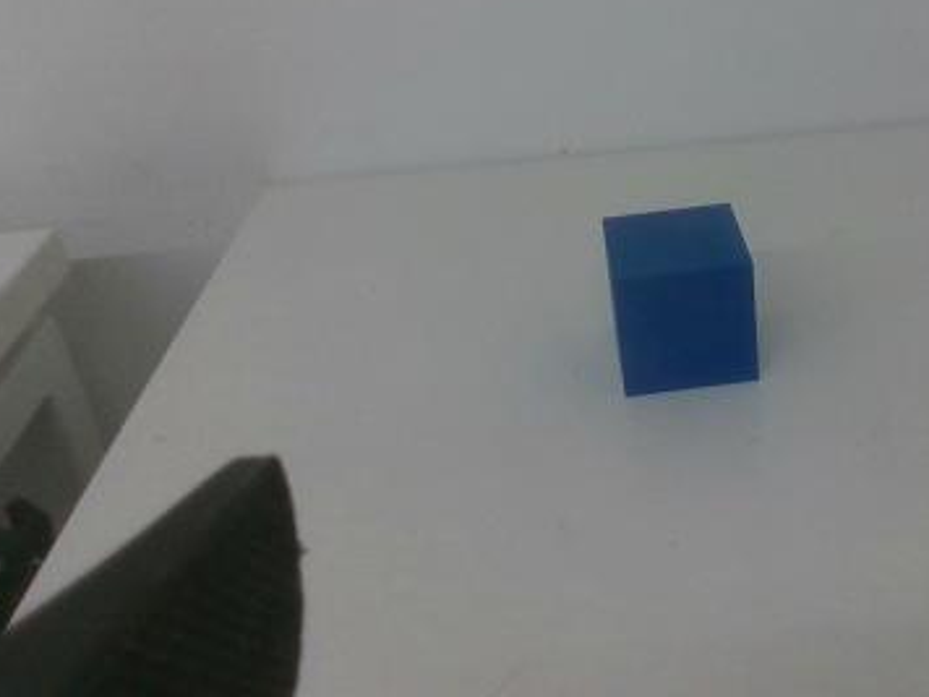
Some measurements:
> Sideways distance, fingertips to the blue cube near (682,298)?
1.7 centimetres right.
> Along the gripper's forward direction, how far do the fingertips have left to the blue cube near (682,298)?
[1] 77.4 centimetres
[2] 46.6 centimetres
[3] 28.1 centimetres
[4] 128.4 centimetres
[3]
